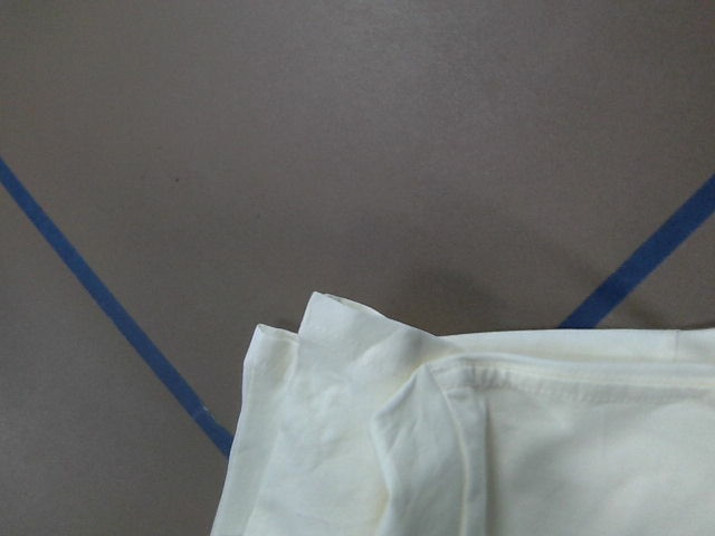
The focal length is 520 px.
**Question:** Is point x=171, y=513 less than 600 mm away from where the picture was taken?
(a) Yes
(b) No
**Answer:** a

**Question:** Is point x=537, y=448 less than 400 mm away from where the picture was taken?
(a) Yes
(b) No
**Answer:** a

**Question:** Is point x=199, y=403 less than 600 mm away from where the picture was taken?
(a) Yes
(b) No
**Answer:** a

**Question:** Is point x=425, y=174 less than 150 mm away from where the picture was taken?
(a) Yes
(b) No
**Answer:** b

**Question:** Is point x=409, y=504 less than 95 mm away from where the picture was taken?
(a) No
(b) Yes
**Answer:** a

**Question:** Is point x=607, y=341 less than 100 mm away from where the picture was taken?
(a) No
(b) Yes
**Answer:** a

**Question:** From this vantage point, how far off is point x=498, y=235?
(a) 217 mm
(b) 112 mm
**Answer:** a

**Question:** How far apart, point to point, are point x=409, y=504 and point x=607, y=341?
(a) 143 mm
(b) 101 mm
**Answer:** b

